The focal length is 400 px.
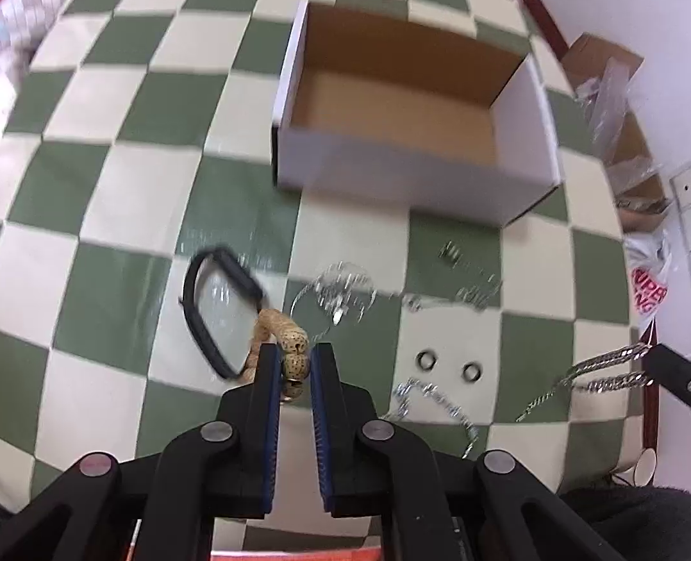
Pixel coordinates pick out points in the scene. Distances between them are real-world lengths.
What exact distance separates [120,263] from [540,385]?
1.029 ft

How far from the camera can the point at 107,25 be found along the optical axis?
0.278 m

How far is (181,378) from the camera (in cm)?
22.4

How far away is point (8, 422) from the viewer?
189 mm

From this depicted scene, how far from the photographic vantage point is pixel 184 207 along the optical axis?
0.821 ft

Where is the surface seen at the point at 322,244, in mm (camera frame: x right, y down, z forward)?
(-15, -24, 261)

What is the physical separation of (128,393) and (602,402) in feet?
1.186

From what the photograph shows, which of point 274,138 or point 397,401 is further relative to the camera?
point 397,401

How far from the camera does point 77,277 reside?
0.225 meters

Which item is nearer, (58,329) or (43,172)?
(58,329)

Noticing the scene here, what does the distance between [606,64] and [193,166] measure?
960 mm

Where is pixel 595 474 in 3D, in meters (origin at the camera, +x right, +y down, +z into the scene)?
(0.219, 0.167, 0.257)

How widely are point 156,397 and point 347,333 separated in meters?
0.128

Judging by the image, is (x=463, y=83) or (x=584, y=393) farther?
(x=463, y=83)

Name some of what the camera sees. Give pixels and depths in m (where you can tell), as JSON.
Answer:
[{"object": "open cardboard box", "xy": [391, 175], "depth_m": 0.238}, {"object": "thin necklace", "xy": [334, 295]}, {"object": "tan beaded bracelet", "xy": [283, 329]}, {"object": "checkered table", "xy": [161, 105], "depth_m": 0.266}, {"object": "black band", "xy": [213, 310]}]

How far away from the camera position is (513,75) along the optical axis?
274 millimetres

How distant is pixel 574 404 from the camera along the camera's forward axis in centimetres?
26.6

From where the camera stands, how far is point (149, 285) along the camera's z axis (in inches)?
9.20
